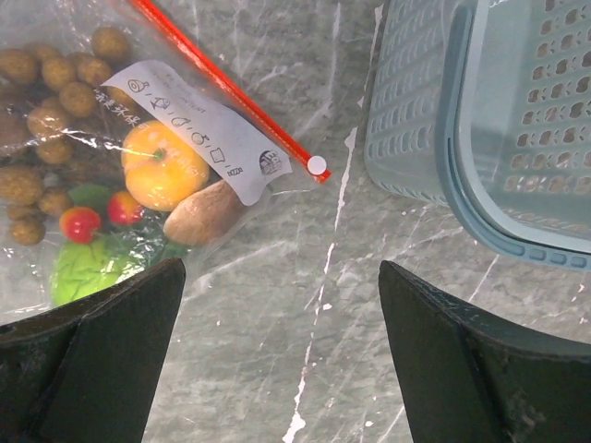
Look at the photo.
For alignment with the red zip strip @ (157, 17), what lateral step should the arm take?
Left: 4.5 in
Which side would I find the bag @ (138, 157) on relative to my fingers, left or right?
Left
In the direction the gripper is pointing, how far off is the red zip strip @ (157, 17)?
9.0 in
